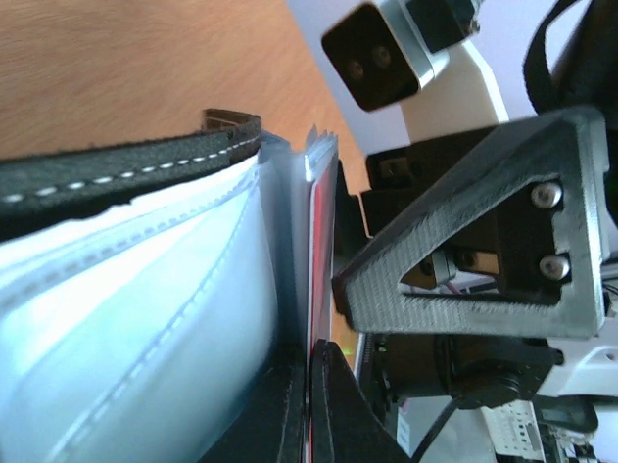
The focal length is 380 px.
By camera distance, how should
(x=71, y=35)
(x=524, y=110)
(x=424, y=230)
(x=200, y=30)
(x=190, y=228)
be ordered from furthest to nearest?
1. (x=524, y=110)
2. (x=200, y=30)
3. (x=71, y=35)
4. (x=424, y=230)
5. (x=190, y=228)

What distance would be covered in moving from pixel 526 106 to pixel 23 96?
1.771 ft

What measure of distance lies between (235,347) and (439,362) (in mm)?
312

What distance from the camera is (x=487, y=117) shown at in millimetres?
154

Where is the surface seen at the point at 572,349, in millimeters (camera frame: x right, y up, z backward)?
(209, -94, -304)

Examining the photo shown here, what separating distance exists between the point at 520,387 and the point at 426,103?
25.5 cm

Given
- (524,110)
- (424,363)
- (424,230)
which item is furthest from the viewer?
(524,110)

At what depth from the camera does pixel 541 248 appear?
0.373 ft

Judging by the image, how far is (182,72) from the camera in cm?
25.3

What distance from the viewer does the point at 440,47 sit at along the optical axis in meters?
0.147

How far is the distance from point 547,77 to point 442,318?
15.5 centimetres

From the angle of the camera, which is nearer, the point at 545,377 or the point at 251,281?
the point at 251,281

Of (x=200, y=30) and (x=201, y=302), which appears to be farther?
(x=200, y=30)

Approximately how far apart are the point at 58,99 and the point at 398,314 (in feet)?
0.582

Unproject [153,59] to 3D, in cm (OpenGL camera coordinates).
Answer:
(-9.6, 10.6, -23.2)

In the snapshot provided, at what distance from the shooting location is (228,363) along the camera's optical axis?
0.226 ft

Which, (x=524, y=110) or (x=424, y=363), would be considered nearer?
(x=424, y=363)

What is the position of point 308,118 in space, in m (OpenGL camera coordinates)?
(-0.001, 0.122, -0.413)

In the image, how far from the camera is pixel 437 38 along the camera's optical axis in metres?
0.146

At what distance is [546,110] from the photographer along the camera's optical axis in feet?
0.619

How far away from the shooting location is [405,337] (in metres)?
0.372

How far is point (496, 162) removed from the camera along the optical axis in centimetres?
10.2

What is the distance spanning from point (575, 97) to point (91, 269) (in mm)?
212
